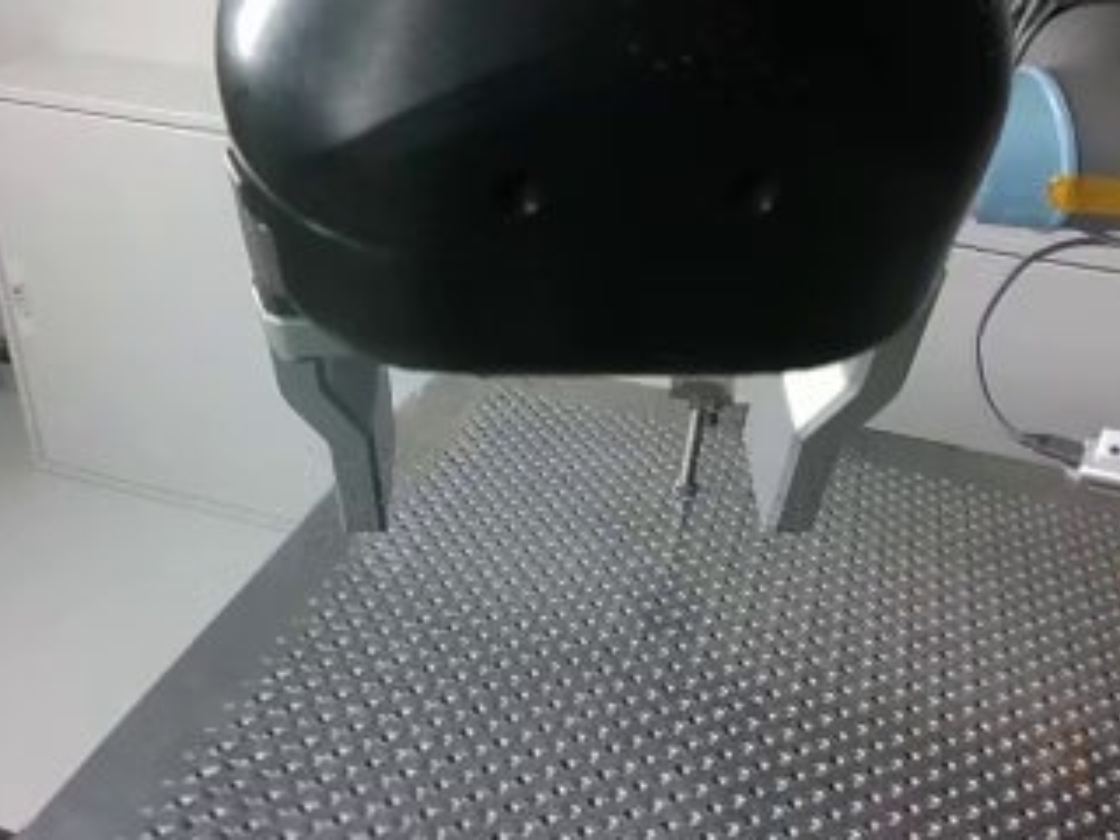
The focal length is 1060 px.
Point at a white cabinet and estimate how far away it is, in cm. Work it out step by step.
Location: (127, 299)
Edge pixels: (60, 61), (195, 503)
Apparent size = √((195 − 60)² + (503 − 61)²) = 462 px
Real size ≈ 75.8 cm
Depth = focal length × real size / apparent size = 1060 × 75.8 / 462 = 173.9 cm
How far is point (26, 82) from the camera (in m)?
1.62
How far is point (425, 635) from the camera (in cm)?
67.2
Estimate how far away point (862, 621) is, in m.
0.71
